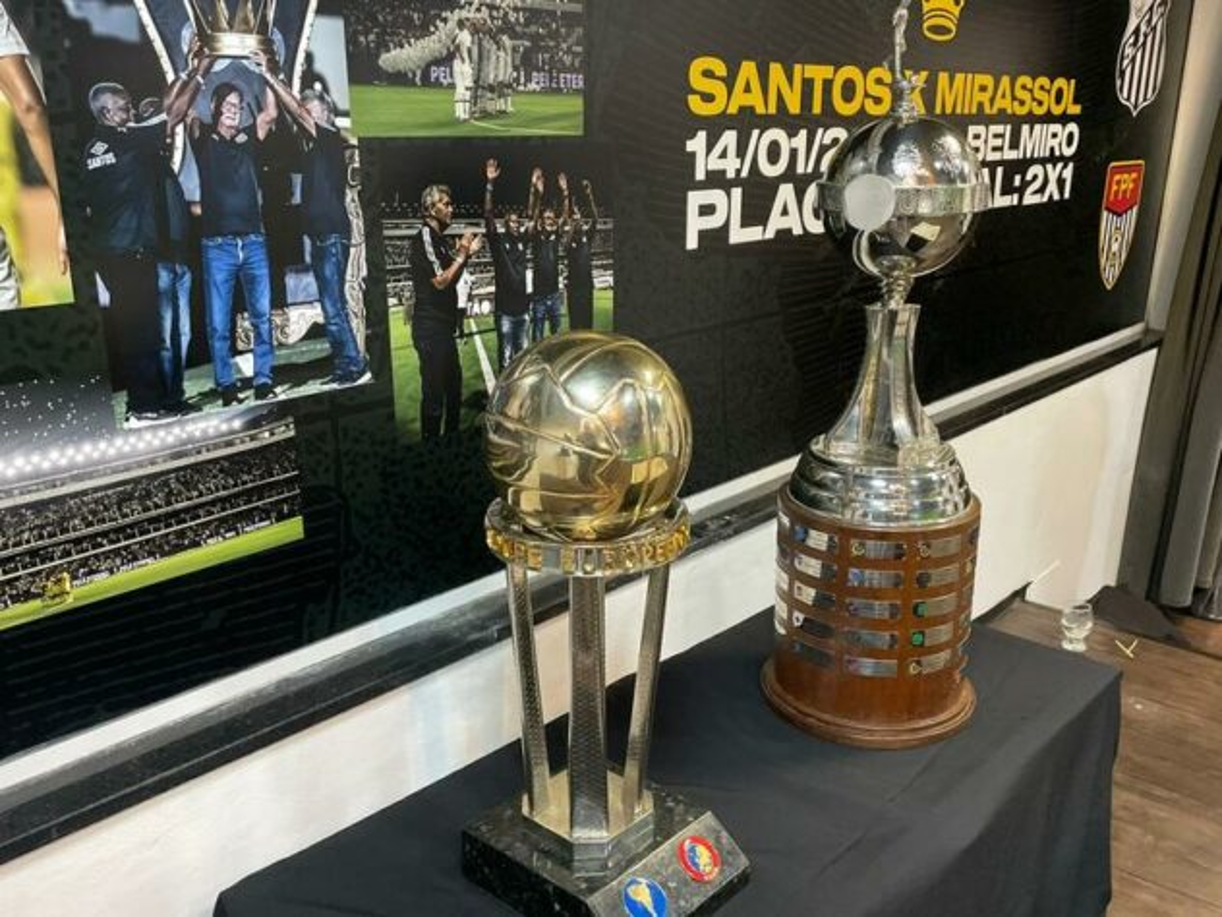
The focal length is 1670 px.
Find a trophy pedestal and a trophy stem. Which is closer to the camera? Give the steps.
Trophy pedestal: at (872, 627), depth: about 207.5 cm
Trophy stem: at (588, 712), depth: about 179.6 cm
Depths: 179.6 < 207.5
Closer: trophy stem
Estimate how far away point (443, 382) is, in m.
2.080
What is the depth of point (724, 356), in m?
2.556
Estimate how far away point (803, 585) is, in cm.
212.2
